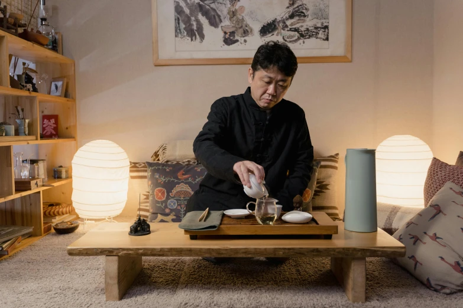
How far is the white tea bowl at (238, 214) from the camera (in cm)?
163.4
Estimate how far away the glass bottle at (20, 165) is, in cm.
273.0
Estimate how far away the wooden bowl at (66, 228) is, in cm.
275.8
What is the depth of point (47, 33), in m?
2.99
